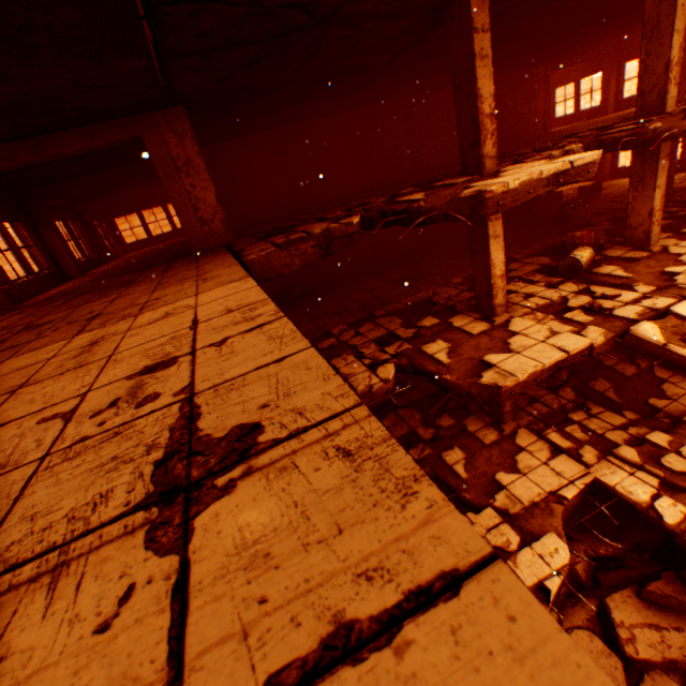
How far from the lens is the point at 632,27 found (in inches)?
474

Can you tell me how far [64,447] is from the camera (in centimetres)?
132

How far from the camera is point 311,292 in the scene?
13727 mm

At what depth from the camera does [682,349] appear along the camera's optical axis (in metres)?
5.54

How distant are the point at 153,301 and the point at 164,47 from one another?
3361mm

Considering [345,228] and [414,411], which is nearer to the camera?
[345,228]

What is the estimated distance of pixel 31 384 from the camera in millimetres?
2172

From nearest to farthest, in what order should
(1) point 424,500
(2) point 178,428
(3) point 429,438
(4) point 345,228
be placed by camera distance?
(1) point 424,500 → (2) point 178,428 → (4) point 345,228 → (3) point 429,438

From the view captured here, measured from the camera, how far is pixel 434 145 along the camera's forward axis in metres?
14.0

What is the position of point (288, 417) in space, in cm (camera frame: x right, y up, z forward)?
(-18, -24, 111)

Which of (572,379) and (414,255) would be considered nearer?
(572,379)

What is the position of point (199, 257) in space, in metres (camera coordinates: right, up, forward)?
(-2.79, 1.66, 6.68)

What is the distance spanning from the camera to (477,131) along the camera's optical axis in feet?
20.2

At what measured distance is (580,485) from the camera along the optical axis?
7.03 m

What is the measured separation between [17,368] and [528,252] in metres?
12.2

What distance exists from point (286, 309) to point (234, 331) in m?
10.6

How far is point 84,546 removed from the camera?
85cm

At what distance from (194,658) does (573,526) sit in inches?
419

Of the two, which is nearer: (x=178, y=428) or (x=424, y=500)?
(x=424, y=500)

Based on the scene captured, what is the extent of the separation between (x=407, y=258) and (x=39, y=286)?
40.1 ft

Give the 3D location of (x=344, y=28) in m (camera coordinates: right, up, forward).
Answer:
(0.03, 4.99, 5.45)

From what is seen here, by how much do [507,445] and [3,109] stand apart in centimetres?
1105

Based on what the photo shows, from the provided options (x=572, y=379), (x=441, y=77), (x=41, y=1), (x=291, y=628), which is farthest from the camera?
(x=441, y=77)
